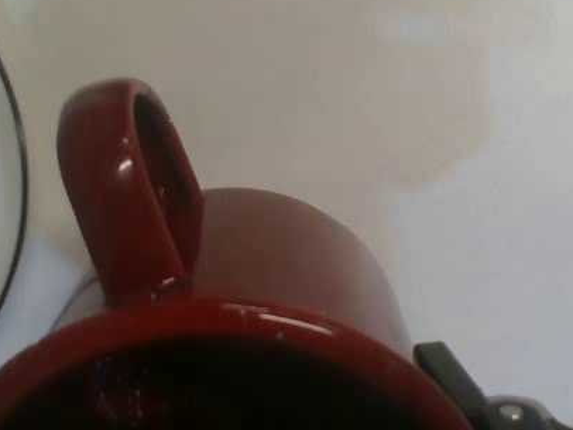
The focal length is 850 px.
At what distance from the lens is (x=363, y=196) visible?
290mm

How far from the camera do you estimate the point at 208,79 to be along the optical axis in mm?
293

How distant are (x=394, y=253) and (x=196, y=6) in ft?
0.35

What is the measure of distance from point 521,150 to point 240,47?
0.10 meters

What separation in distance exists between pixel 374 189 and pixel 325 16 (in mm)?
61

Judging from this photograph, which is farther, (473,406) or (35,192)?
(35,192)

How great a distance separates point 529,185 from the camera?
0.943ft

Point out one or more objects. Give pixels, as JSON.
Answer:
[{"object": "mug", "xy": [223, 378]}]

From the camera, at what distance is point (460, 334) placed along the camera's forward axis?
0.946 feet

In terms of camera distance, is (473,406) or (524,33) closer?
(473,406)

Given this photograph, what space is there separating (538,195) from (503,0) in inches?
2.58

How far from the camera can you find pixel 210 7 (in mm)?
293

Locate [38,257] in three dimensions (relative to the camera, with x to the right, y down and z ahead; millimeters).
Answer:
(-86, 15, 295)

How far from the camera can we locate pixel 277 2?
0.959 feet

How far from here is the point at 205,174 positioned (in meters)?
0.29

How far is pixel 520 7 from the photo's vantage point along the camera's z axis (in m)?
0.29

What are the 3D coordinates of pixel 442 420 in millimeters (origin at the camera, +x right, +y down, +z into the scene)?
(20, 27, 110)
